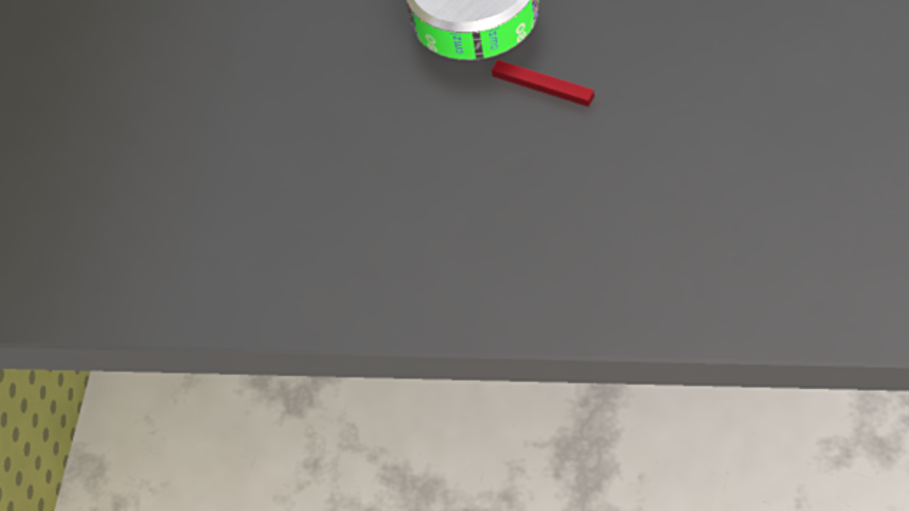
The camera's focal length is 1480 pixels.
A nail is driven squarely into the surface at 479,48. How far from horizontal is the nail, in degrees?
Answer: ~0 degrees
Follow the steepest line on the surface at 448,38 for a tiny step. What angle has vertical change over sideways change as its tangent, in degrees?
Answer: ~89 degrees
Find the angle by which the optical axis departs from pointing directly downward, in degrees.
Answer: ~34 degrees
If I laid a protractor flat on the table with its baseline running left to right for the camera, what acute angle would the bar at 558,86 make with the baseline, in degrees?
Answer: ~27 degrees
